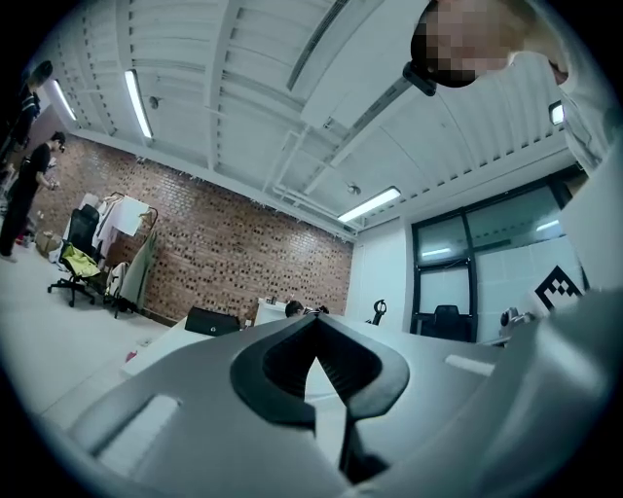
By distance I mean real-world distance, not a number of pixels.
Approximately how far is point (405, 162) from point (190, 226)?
3281mm

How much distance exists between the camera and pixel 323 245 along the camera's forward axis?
3.011 metres

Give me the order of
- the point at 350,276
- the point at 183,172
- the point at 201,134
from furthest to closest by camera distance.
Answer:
the point at 350,276 → the point at 183,172 → the point at 201,134

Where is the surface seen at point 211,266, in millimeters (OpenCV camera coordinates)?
(-1535, 331, 1950)

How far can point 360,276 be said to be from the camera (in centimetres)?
289.2

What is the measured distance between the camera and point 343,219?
257.1cm

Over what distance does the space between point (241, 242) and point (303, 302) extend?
1478 millimetres

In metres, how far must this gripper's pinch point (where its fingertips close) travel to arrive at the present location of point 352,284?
3.112

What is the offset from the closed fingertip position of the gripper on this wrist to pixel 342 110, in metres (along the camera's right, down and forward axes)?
(0.250, -1.262, 0.913)

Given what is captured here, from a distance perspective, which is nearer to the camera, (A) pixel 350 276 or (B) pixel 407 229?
(B) pixel 407 229

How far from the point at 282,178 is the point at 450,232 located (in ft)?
9.758

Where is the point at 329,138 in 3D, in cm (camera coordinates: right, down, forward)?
(20.5, -135.2, 161.1)

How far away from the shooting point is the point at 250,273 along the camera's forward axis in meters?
2.212

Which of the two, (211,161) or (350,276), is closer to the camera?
(211,161)

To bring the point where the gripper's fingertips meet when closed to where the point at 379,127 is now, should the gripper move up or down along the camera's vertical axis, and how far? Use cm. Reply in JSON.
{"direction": "up", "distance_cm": 139.6}

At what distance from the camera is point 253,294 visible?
2167mm

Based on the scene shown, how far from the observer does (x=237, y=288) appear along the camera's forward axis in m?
2.066

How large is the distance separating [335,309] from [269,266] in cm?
159.4

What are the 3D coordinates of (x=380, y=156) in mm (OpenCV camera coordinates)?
(885, -1183, 1670)

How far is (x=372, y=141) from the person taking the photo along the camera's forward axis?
1513 millimetres

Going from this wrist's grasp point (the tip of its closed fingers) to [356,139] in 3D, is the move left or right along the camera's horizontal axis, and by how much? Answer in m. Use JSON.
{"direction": "right", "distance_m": 0.476}

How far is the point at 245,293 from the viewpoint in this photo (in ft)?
6.930

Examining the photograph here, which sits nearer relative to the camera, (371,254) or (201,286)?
(201,286)

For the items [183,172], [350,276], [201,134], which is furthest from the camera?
[350,276]

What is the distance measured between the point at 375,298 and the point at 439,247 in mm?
1381

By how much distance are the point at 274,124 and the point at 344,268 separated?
286.2 centimetres

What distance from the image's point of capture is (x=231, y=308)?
1.957 m
